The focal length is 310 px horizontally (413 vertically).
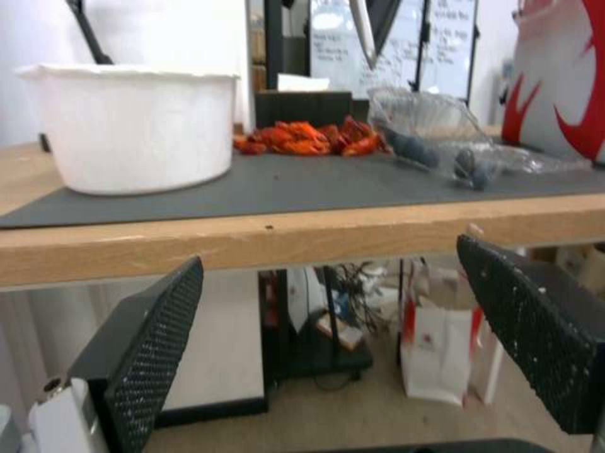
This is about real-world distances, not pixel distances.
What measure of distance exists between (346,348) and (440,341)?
37.0 centimetres

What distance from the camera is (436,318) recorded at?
3.505 feet

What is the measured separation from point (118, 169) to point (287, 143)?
0.270m

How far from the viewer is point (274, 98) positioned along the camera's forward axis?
0.698 m

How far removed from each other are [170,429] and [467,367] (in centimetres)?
107.3

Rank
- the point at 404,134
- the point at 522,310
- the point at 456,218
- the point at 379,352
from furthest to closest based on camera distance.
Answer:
the point at 379,352, the point at 404,134, the point at 456,218, the point at 522,310

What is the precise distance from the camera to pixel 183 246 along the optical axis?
23.0 cm

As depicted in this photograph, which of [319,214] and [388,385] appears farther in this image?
[388,385]

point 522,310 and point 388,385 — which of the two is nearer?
point 522,310

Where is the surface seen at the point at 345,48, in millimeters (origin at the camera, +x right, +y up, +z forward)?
(395, 1131, 2497)

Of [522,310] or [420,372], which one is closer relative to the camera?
[522,310]

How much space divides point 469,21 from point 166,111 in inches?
117.36

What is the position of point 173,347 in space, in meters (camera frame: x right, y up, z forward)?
(-0.038, -0.027, 0.092)

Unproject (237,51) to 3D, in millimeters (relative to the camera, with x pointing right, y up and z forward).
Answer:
(-169, 375, 847)

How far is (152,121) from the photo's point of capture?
290mm

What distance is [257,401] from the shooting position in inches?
43.96

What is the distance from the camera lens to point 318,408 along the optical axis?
1134 millimetres

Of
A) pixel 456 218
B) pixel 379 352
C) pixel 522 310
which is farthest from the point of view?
pixel 379 352

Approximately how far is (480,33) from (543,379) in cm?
320.6

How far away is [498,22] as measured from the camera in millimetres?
2559

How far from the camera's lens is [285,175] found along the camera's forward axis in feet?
1.243

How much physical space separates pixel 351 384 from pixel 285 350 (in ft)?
0.941

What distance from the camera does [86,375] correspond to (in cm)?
6.4
